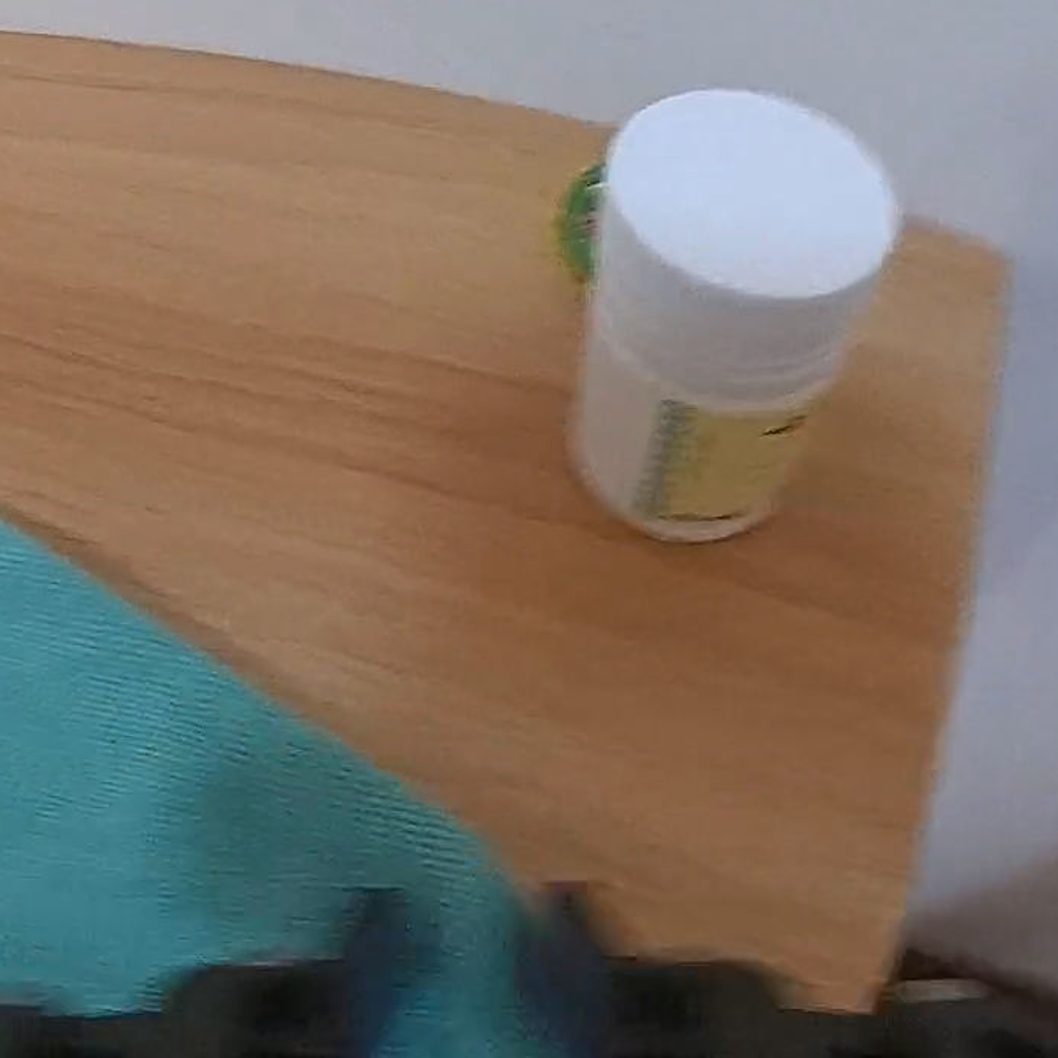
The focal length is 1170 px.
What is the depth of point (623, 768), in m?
0.18
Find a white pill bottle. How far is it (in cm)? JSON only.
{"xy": [749, 226], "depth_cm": 13.7}
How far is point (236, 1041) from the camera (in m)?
0.08
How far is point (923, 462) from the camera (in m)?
0.20
